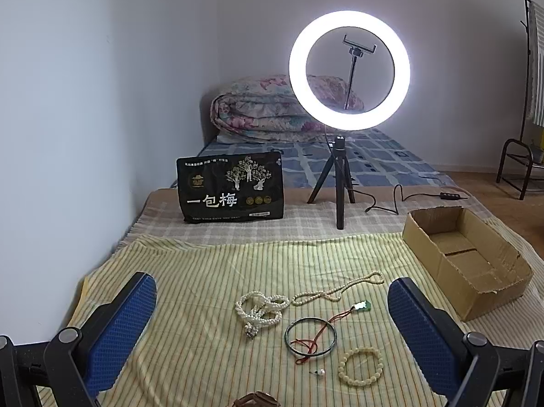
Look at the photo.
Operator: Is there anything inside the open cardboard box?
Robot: No, it looks empty
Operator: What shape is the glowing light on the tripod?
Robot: A ring
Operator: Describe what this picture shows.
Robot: Two blue-padded gripper fingers reach over a striped cloth holding jewelry and cords, with an open cardboard box, a black bag, a lit lamp on a tripod and folded bedding behind.
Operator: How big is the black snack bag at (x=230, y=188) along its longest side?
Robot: Roughly 236 mm.
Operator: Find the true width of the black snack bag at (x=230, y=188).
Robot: Roughly 150 mm.
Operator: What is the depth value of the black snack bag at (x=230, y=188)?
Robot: Roughly 619 mm.
